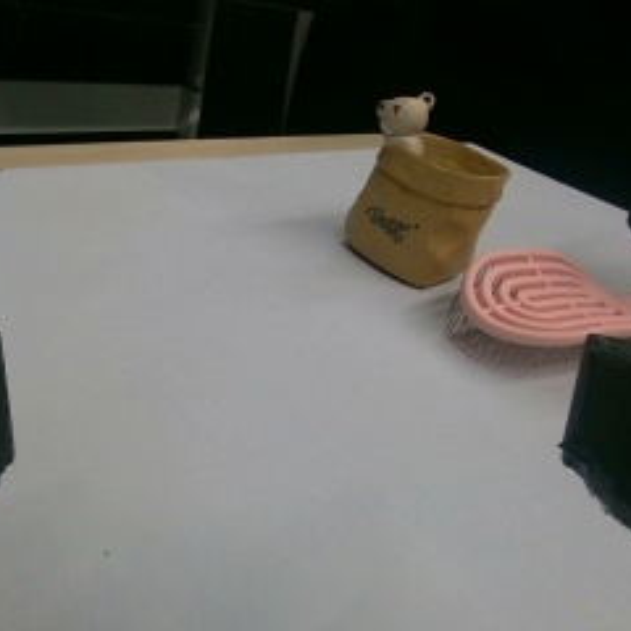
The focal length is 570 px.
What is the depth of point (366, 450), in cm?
23.3
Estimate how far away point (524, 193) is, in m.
0.605
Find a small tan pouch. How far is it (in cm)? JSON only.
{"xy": [424, 209], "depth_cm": 33.7}
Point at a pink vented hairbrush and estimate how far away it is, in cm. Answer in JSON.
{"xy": [548, 301], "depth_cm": 31.0}
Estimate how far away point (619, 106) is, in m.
1.070
